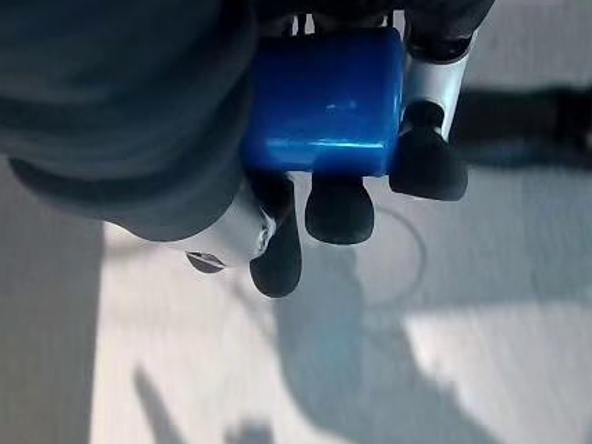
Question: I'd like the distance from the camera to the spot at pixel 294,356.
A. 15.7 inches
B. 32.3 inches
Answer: A

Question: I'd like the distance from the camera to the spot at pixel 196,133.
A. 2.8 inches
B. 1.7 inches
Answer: A

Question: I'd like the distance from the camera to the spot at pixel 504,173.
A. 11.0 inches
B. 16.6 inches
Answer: B

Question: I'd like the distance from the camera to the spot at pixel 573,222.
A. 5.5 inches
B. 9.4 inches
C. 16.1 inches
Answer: C

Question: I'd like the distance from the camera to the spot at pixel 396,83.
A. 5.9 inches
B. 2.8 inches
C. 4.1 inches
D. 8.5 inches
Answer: C

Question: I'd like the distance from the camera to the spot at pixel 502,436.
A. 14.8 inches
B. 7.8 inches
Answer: A

